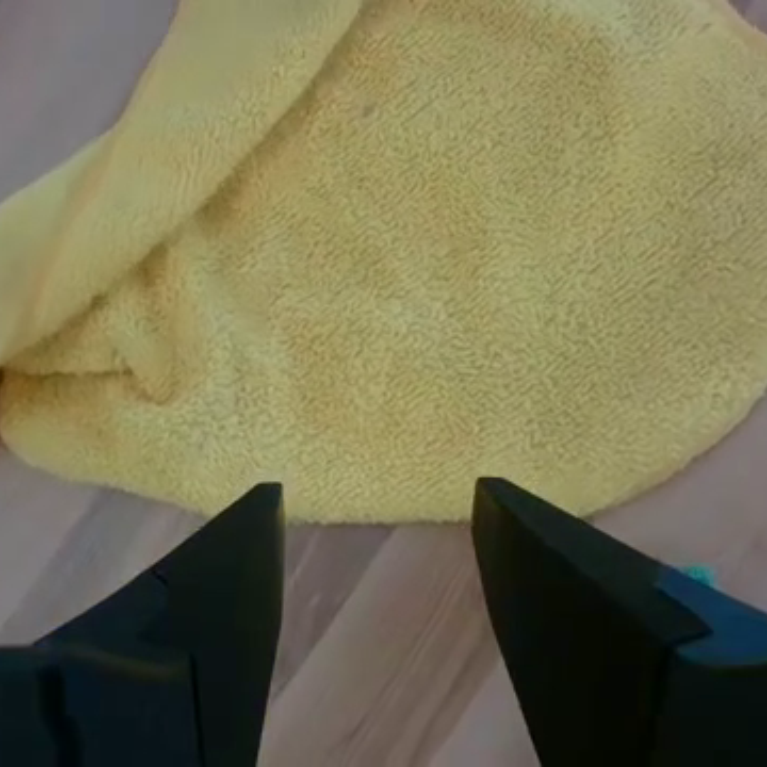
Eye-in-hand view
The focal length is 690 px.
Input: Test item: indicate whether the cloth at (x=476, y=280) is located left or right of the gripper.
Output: right
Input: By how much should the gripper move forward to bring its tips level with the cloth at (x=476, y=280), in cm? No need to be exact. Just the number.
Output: 12
